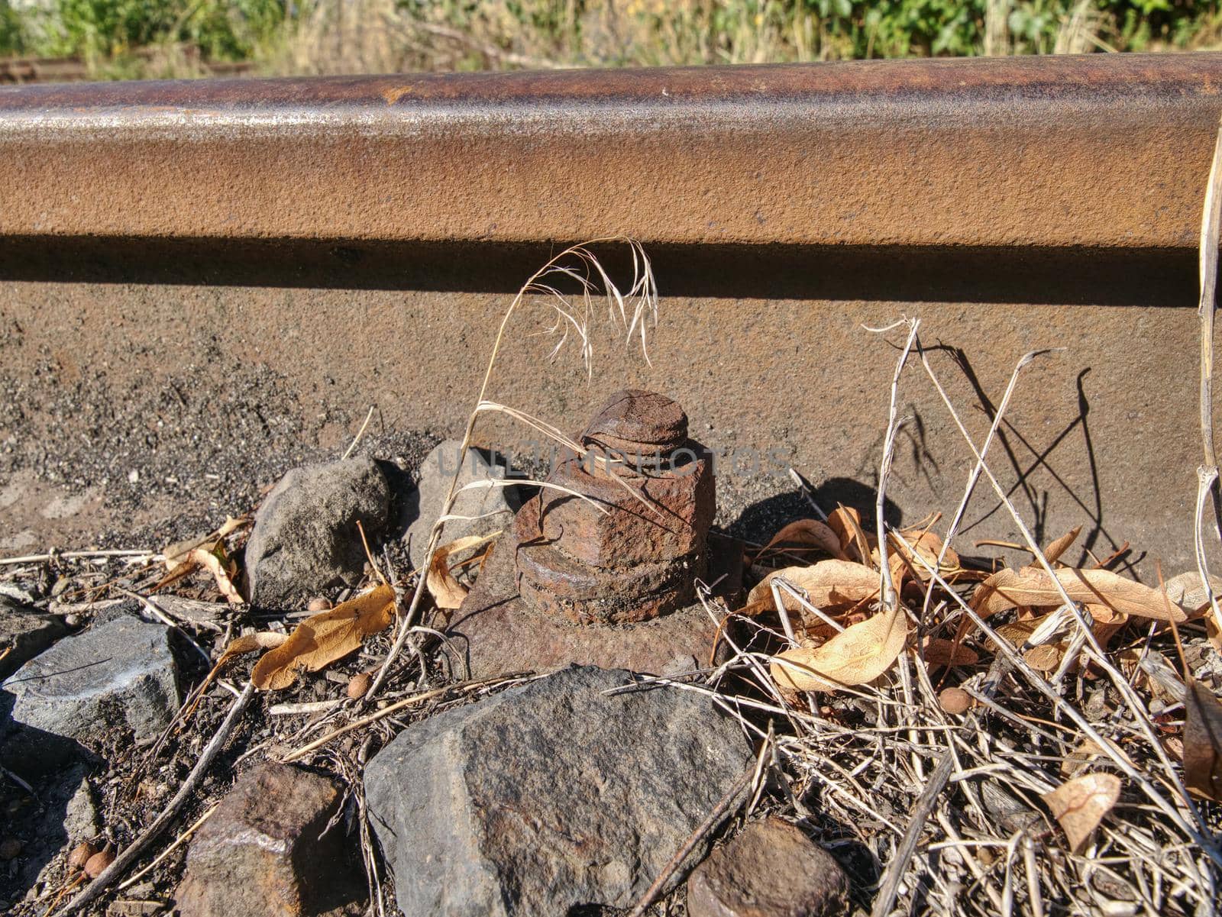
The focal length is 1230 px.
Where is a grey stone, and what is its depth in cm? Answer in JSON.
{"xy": [315, 530], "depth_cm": 32.3}
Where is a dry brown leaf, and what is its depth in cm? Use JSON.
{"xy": [1077, 589], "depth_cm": 28.5}
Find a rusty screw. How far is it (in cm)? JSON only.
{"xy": [629, 524], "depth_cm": 27.9}
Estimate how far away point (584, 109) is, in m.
0.299
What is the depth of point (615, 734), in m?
0.255
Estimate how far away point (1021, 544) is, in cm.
33.9
